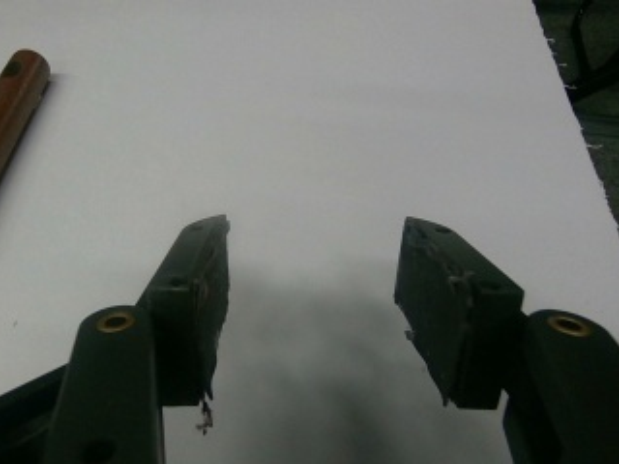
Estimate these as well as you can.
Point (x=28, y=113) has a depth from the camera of 175 millimeters.
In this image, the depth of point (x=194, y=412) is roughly 109 millimeters.
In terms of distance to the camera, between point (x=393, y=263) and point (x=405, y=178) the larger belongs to point (x=405, y=178).
